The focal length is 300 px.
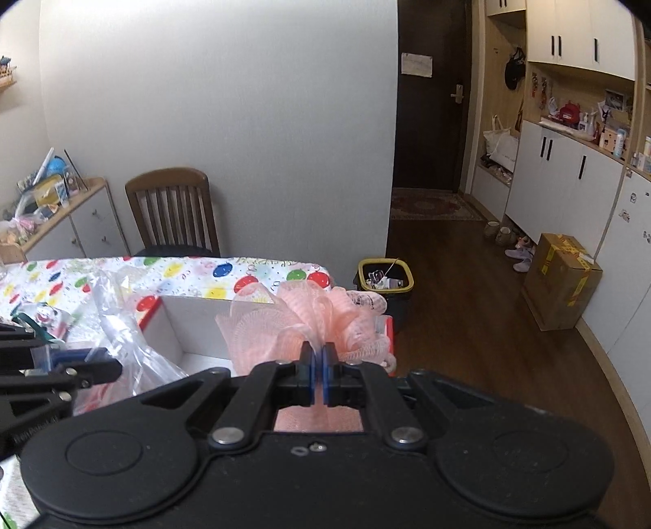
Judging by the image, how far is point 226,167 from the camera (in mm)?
1136

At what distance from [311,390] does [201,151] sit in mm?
1227

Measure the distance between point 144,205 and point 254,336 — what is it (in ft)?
4.380

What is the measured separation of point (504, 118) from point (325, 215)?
2.217m

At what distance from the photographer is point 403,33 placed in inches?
75.25

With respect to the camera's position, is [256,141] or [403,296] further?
[403,296]

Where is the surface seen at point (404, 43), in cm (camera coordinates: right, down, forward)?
(74.0, -202.4, 196.9)

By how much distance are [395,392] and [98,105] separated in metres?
1.501

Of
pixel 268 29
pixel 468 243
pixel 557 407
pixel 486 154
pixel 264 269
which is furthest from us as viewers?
pixel 486 154

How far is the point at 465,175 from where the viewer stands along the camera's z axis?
261.7 centimetres

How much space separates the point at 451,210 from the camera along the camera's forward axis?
2478mm

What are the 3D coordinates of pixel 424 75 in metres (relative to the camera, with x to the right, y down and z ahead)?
(0.942, -1.799, 2.141)

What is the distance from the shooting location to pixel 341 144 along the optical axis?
3.583 ft

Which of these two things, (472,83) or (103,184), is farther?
(472,83)

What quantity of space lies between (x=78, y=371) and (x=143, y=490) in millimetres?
153

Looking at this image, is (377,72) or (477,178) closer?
(377,72)

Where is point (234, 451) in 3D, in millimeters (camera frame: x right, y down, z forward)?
(-17, 34, 51)

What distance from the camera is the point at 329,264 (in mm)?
1425

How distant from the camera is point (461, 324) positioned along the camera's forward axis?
143.5cm

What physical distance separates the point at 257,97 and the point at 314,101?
214 millimetres

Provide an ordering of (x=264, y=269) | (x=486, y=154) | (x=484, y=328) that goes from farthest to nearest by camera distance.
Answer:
(x=486, y=154) > (x=484, y=328) > (x=264, y=269)

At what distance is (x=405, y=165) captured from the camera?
2.651 metres

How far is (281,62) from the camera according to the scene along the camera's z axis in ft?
2.930
